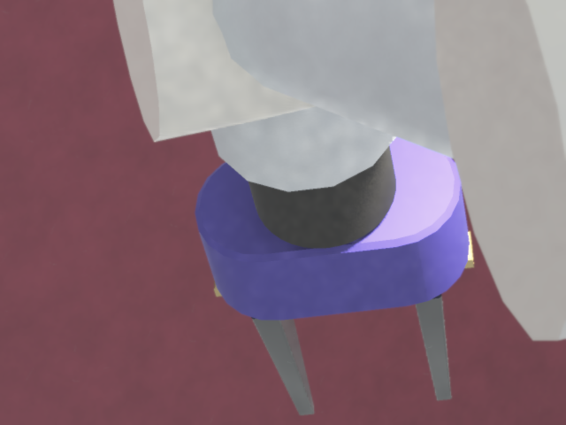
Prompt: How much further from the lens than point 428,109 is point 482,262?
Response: 8.7 feet.

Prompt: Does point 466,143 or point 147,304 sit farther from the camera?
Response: Point 147,304.

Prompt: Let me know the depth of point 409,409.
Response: 10.5 feet.

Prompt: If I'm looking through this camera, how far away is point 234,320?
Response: 9.9 feet.

